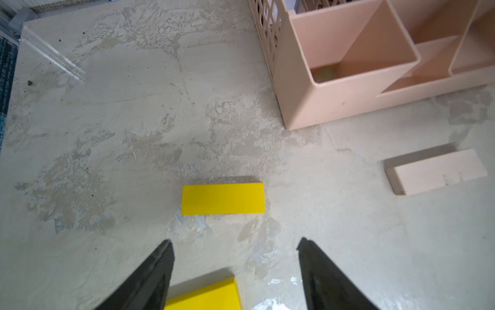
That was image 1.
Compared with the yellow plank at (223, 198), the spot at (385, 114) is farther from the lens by 0.03 metres.
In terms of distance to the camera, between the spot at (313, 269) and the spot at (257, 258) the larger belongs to the spot at (257, 258).
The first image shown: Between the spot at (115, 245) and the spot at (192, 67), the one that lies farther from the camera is the spot at (192, 67).
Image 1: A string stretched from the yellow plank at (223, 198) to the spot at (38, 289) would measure 0.22 metres.
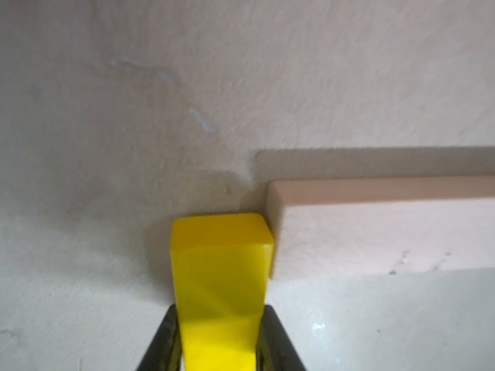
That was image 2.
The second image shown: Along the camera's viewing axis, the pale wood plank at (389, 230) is 0.08 metres out.
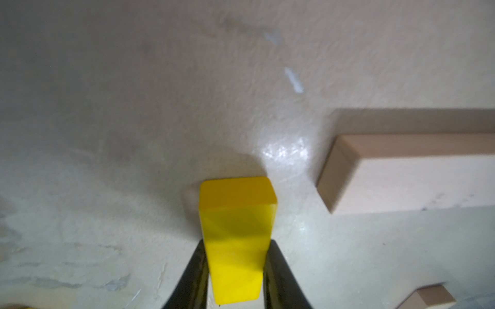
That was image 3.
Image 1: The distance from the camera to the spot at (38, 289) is 0.19 metres.
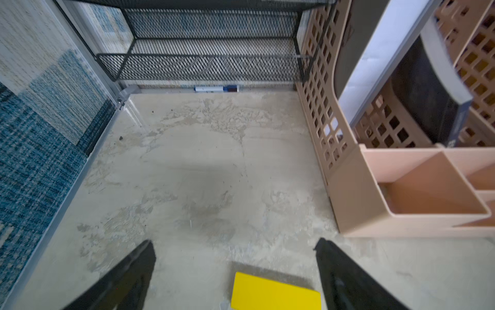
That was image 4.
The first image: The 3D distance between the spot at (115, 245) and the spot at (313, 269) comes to 0.22 metres.
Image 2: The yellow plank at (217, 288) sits 0.07 metres from the camera.
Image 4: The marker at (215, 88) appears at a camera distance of 0.41 metres.
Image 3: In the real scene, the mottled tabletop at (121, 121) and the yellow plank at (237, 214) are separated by 0.05 metres, point to point.
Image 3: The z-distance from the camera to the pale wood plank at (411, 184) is 0.07 metres.
